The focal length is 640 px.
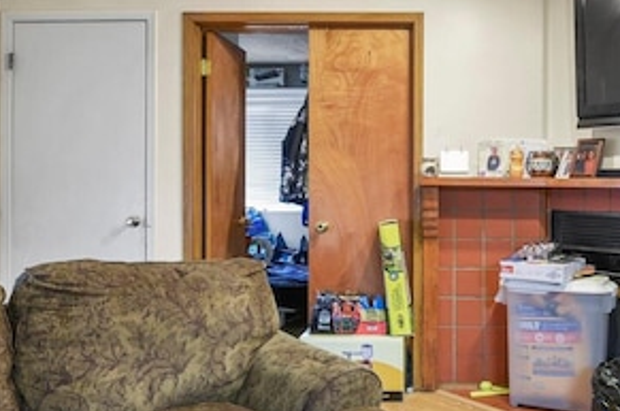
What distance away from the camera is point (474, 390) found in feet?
11.0

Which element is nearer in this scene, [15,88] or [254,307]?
[254,307]

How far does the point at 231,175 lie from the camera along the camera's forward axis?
13.6 ft

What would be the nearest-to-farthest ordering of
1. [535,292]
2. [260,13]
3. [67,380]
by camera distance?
[67,380], [535,292], [260,13]

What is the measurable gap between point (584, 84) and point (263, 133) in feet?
11.1

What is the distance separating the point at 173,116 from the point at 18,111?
83 centimetres

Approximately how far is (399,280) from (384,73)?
115cm

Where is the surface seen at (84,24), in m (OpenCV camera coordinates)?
(-1.17, -0.99, 3.82)

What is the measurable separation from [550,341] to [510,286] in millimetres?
331

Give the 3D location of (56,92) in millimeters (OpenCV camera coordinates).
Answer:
(-1314, -622, 3862)

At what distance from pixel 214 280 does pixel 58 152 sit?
188 cm

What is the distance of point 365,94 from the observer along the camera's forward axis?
3.60 m

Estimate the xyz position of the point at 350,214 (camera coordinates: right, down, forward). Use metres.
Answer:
(0.25, 0.05, 3.64)

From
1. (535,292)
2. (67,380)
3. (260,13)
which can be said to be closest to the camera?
(67,380)

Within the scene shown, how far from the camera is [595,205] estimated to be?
10.0ft

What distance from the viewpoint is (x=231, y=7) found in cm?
368

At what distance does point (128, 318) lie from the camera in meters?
2.19

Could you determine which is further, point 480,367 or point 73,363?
point 480,367

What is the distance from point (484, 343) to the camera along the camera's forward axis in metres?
3.37

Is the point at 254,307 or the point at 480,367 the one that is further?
the point at 480,367

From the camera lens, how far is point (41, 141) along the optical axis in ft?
12.8

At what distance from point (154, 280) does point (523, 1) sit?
7.73ft

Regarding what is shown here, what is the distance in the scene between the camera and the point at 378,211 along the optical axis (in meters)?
3.61
